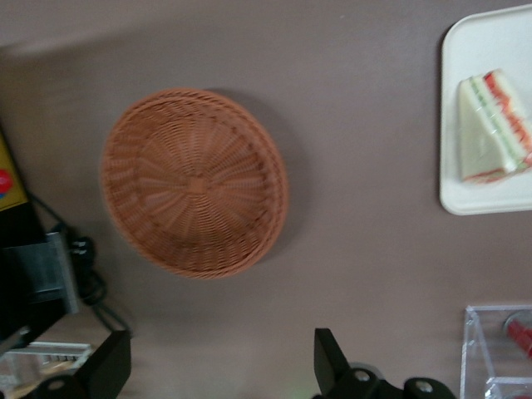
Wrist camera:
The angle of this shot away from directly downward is 19°.
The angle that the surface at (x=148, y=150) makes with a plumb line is 69°.
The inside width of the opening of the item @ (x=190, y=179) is 27cm.
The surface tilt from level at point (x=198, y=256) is 50°.
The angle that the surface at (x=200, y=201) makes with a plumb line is 85°.
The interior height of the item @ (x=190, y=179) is 5cm.
